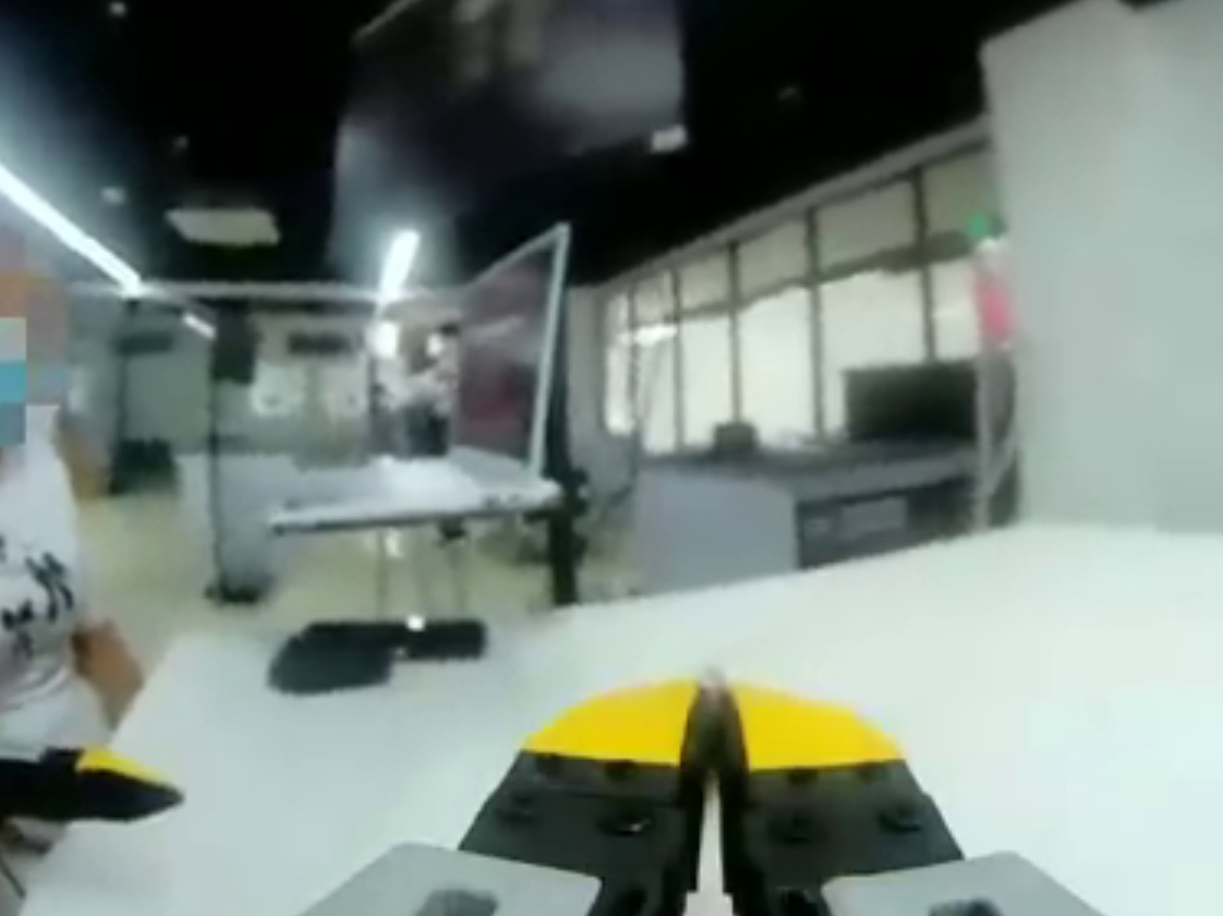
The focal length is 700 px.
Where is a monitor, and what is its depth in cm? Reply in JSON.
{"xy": [511, 299], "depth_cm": 73.0}
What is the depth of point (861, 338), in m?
4.007
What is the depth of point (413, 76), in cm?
76.9
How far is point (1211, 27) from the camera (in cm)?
178.7
